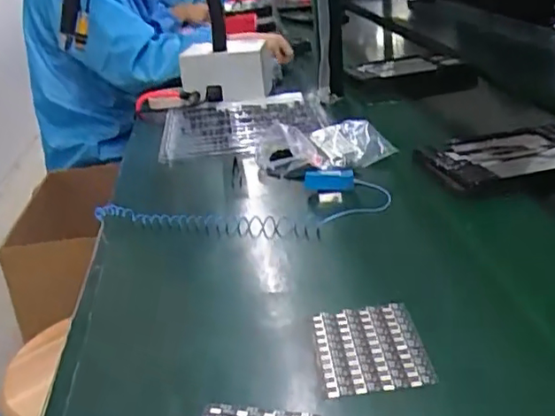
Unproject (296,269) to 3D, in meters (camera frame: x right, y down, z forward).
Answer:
(0.019, 0.064, 0.619)

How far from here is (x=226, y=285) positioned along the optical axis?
56.7 centimetres

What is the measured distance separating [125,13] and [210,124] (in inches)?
17.15

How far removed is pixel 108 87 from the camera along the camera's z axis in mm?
1289

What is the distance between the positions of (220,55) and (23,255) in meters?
0.491

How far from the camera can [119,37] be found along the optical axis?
121.2 centimetres

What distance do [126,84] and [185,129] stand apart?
0.367 m

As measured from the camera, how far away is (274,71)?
1262mm

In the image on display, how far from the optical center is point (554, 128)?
83.5cm

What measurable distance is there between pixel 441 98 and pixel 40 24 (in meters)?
0.877

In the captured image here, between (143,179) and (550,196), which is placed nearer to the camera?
(550,196)

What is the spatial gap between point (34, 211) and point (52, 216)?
56 mm

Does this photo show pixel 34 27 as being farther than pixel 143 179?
Yes

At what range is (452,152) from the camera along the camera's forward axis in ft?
2.506

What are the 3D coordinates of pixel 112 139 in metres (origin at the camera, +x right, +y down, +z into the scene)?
(-0.374, -0.156, 1.342)

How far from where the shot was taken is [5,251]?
1020 millimetres

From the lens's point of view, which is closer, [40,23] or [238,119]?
[238,119]

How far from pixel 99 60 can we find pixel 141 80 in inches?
4.44

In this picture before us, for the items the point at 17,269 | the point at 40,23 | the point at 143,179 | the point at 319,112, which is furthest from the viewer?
the point at 40,23

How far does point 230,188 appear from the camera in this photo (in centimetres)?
77.0

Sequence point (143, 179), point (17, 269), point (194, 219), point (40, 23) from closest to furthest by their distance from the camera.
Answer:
1. point (194, 219)
2. point (17, 269)
3. point (143, 179)
4. point (40, 23)

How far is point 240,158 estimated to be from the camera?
2.715 ft

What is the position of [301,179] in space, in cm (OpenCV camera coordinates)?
(3.0, -3.6, 74.3)
